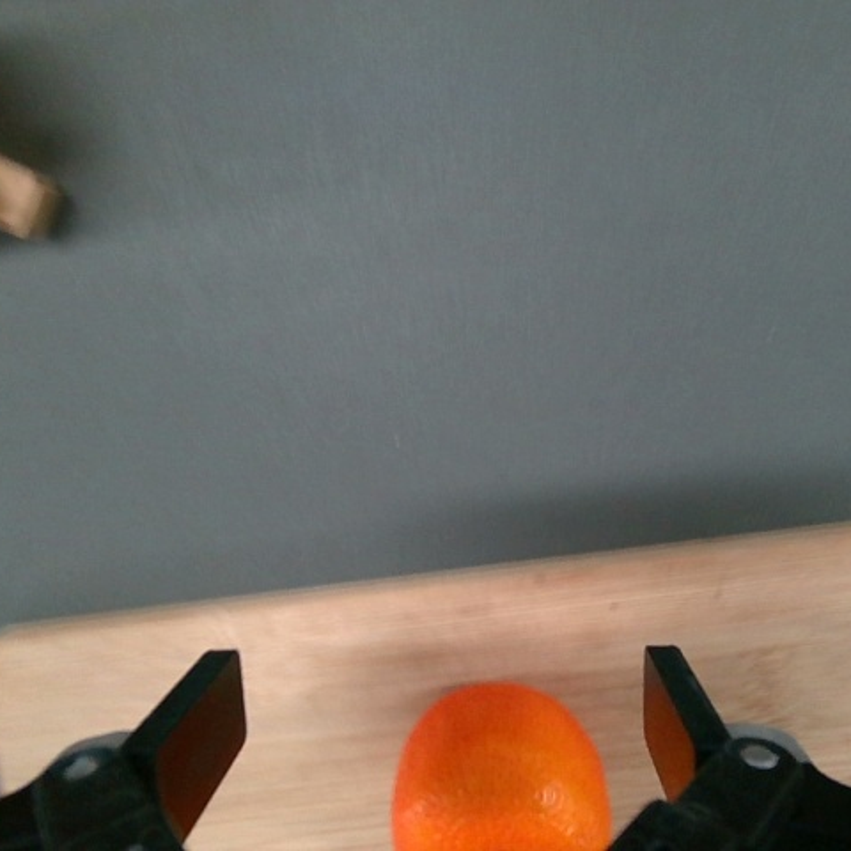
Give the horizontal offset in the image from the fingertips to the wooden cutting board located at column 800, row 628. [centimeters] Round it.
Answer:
It comes to 12 cm to the right.
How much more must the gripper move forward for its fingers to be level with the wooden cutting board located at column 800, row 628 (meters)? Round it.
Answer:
Estimated 0.07 m.
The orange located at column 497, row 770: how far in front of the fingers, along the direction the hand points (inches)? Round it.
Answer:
Still 1 in.
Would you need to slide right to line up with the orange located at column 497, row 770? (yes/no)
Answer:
Yes.
